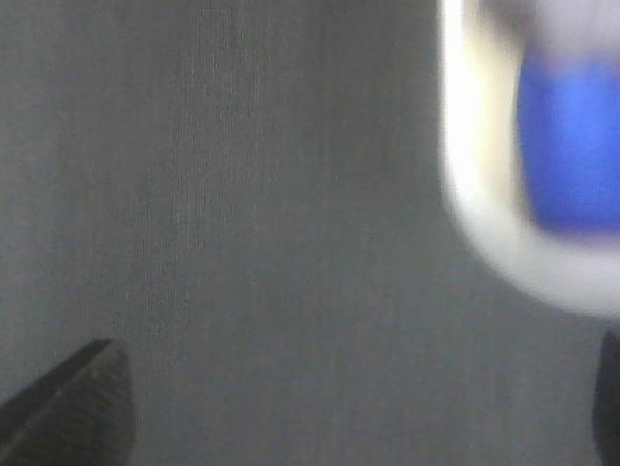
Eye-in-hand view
<question>How much distance separates the camera from the surface at (150, 88)? Answer in metres.</question>
<answer>0.428 meters</answer>
<question>Where along the depth axis is the surface at (224, 7), counting from the camera? Answer in metres.</question>
<answer>0.424 meters</answer>
<question>The surface at (461, 414) is how far from the camera? Answer in metres.</question>
<answer>0.395 meters</answer>
<question>the surface at (545, 420) further than 0.3 meters from cam
Reply YES or NO.</question>
<answer>YES</answer>
<question>The surface at (374, 379) — depth? Answer in metres.</question>
<answer>0.403 meters</answer>
<question>Tell me the distance between the camera and the surface at (226, 279). Answer in metres.</question>
<answer>0.417 meters</answer>
<question>What's the depth of the surface at (318, 132) in this frame? Answer in metres.</question>
<answer>0.413 meters</answer>
